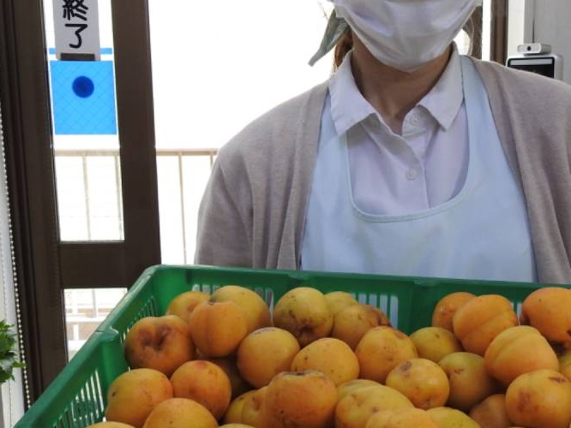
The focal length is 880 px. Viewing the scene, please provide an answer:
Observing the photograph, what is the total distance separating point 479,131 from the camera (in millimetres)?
1280

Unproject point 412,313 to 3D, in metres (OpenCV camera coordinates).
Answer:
(0.16, 0.12, 1.07)

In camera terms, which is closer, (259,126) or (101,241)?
(259,126)

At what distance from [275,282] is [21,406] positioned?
1.89 meters

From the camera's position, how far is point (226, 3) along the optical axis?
5393 mm

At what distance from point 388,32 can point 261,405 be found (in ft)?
2.31

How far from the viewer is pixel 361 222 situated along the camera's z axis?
1.26 metres

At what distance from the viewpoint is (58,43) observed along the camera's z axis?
104 inches

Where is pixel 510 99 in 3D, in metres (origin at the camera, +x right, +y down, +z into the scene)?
(0.33, -0.17, 1.28)

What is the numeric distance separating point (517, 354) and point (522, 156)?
0.49 m

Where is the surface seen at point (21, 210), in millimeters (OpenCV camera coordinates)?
(-784, -8, 2720)

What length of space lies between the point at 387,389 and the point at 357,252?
50cm

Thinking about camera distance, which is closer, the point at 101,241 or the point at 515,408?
the point at 515,408

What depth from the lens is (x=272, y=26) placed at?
555cm

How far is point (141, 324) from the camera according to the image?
3.06 ft

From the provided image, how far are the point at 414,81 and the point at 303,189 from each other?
25 centimetres

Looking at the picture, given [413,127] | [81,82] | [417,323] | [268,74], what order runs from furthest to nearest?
[268,74] → [81,82] → [413,127] → [417,323]

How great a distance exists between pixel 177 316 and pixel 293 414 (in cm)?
25

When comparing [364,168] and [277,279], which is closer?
[277,279]

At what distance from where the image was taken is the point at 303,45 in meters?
5.52

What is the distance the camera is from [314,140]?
1.31 meters

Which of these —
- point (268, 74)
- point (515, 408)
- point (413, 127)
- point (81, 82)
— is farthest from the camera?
point (268, 74)

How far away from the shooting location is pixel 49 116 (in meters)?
2.69
